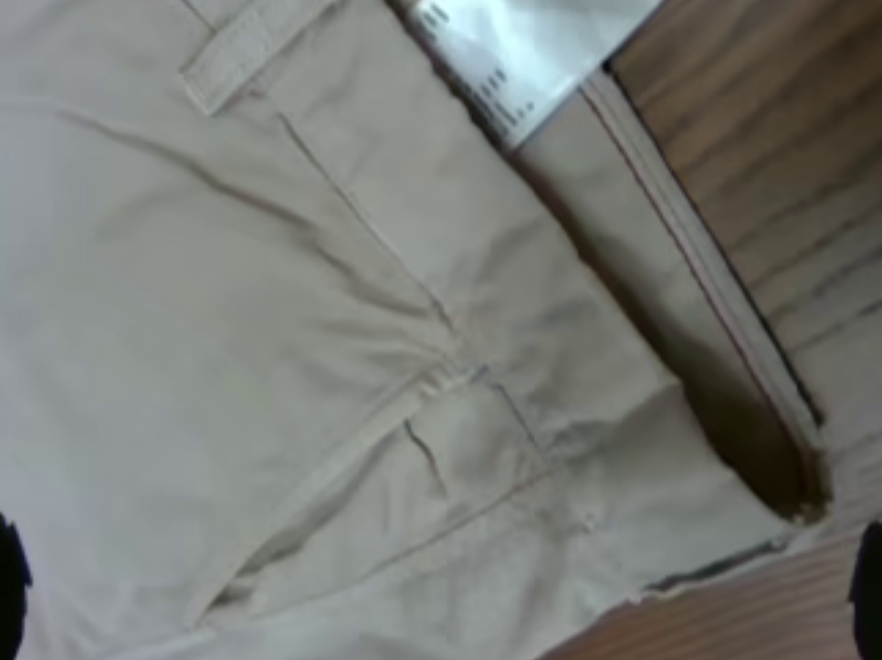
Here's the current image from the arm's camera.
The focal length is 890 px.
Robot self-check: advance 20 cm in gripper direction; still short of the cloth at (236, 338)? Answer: no
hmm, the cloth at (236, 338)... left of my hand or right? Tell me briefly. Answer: From what I can see, left.
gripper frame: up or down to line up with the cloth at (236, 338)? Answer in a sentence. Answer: You'd move down.
